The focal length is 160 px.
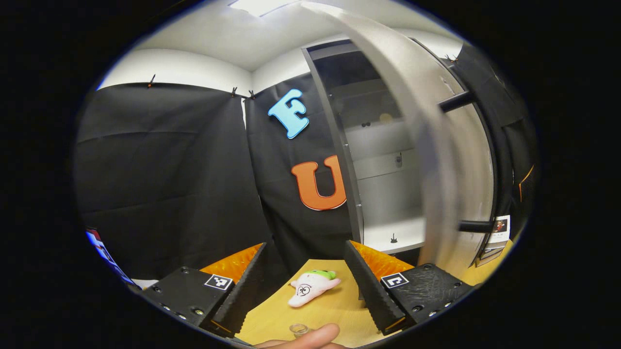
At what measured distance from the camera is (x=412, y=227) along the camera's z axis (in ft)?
1.03

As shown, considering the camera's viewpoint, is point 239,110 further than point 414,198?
Yes

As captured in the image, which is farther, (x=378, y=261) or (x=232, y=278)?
(x=378, y=261)

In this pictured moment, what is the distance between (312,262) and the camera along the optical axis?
0.73 meters

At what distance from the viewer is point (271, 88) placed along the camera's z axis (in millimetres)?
891

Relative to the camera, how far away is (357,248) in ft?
0.41

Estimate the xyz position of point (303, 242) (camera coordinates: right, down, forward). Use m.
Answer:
(-0.031, 0.424, 0.812)

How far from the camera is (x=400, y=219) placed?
399mm

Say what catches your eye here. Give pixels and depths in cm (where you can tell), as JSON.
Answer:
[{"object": "white shelf", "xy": [388, 237], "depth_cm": 30.7}, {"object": "small clear glass bottle", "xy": [298, 329]}, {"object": "light wooden table", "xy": [271, 317]}]

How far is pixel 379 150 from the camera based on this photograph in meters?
0.47

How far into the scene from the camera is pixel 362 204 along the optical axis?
0.50m

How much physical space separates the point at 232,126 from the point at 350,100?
2.286 feet

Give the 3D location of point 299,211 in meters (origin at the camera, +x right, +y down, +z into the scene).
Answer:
(-0.053, 0.215, 0.815)

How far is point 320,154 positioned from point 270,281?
3.127ft

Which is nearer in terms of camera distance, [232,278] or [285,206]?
[232,278]

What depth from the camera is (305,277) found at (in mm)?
472

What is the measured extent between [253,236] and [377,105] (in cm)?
94.2

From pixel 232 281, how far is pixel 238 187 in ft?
2.63
